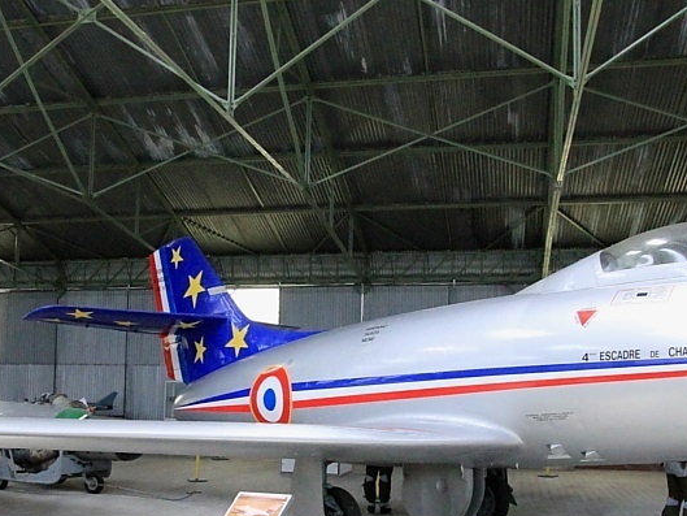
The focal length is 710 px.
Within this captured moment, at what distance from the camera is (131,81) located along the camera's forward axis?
1609cm

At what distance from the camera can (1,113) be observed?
16734 millimetres

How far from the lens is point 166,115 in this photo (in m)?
16.8

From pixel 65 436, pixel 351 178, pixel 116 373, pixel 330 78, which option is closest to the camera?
pixel 65 436

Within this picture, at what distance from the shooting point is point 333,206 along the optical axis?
1846cm

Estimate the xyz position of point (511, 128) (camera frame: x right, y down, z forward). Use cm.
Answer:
(368, -275, 1607)

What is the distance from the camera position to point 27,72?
15787 mm

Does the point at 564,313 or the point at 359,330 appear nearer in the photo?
the point at 564,313

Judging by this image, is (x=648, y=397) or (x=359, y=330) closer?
(x=648, y=397)

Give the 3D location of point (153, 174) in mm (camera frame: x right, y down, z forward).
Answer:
(-4983, -2075, 19025)

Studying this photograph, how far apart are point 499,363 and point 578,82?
5103 mm

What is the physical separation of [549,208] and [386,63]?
4.55 m

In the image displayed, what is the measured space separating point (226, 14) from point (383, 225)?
319 inches

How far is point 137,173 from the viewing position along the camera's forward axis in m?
17.7

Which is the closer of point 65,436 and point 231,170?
point 65,436

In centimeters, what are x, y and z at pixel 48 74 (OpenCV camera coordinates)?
(-651, -394, 1624)

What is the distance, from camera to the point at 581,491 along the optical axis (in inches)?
489

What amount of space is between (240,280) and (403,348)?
15175 mm

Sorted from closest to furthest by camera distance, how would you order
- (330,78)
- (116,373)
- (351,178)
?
1. (330,78)
2. (351,178)
3. (116,373)

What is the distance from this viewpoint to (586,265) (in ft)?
22.2

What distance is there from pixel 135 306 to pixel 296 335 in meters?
13.4

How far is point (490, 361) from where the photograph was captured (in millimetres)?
6553

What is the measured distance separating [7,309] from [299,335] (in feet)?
55.9
